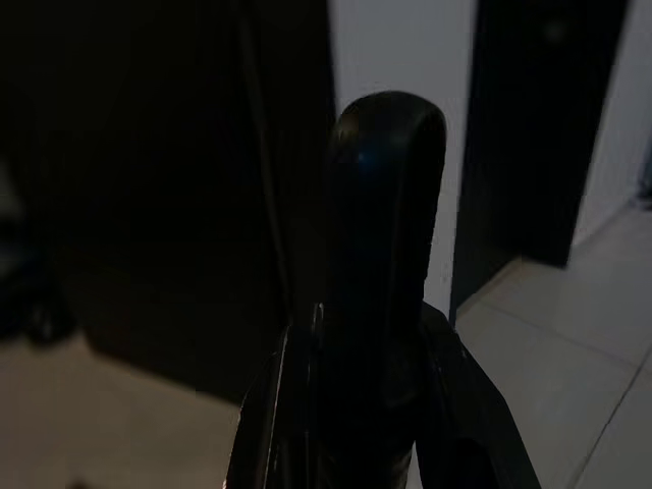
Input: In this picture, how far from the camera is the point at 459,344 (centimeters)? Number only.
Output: 7.9
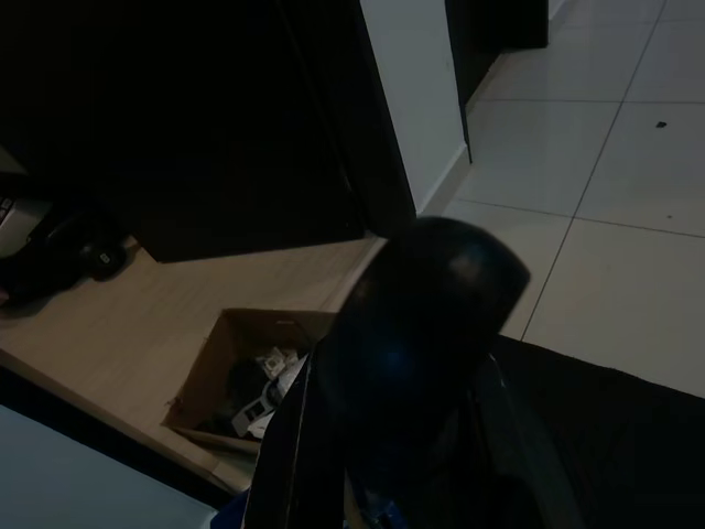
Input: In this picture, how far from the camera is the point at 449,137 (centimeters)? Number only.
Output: 112.4
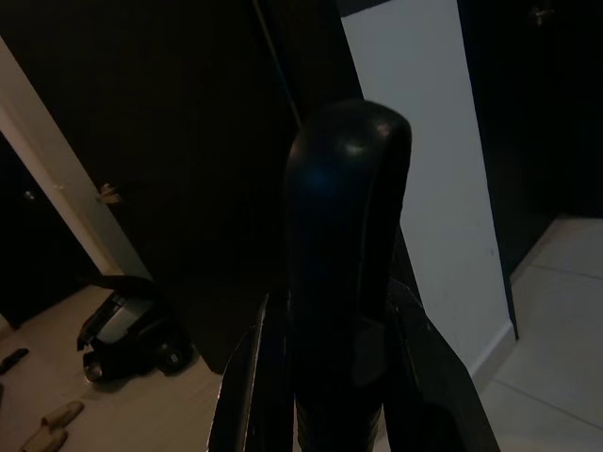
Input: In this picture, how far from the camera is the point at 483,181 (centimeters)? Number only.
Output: 83.8
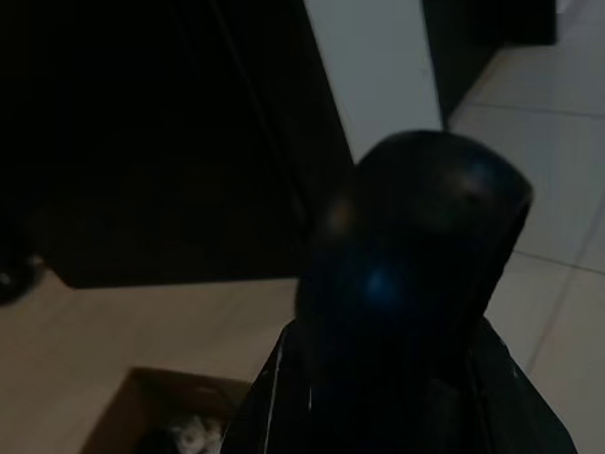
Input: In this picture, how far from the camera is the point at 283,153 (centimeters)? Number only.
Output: 98.2
